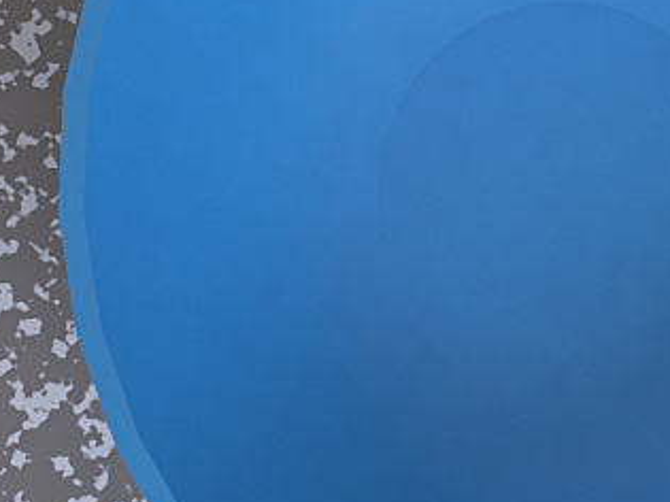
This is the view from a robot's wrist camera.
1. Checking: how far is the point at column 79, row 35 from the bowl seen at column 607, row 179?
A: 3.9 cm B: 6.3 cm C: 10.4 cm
C
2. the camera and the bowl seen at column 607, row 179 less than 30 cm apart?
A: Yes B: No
A
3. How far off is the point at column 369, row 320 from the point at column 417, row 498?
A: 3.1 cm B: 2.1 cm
A
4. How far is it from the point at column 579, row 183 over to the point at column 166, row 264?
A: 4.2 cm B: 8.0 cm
B
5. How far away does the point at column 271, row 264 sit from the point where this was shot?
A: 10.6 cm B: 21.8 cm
B
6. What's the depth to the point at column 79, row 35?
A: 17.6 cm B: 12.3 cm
A
